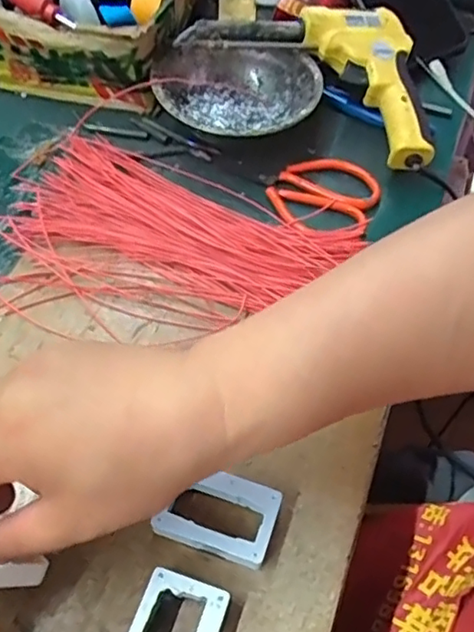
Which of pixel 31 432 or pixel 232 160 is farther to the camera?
pixel 232 160

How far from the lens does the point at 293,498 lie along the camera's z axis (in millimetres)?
324

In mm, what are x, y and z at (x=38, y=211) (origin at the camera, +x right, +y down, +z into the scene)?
(-136, -71, 420)

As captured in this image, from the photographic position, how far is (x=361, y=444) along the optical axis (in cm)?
34.3

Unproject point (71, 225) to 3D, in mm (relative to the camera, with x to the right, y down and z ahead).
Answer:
(-114, -62, 420)

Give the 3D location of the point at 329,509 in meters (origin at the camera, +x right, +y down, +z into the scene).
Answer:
(0.051, 0.106, 0.320)

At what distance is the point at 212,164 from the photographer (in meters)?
0.472

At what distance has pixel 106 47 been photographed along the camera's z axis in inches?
18.15

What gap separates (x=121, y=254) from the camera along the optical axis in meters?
0.410

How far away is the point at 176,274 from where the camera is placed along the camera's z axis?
0.406 metres

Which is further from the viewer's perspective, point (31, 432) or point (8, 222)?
point (8, 222)

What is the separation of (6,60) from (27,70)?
0.016 metres

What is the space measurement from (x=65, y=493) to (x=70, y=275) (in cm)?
19.6

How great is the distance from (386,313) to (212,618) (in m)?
0.164

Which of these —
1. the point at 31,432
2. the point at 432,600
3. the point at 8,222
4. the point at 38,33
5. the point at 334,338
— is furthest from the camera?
the point at 38,33

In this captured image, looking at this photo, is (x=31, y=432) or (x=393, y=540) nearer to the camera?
(x=31, y=432)

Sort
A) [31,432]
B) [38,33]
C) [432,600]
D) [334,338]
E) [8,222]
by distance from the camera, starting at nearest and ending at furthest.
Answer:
[31,432] < [334,338] < [432,600] < [8,222] < [38,33]

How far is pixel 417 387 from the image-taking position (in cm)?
27.2

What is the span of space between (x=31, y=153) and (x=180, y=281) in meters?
0.173

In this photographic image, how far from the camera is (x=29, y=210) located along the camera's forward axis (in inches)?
16.83

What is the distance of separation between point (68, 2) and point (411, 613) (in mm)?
506

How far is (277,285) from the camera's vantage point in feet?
1.300

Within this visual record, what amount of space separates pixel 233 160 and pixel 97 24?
5.51 inches
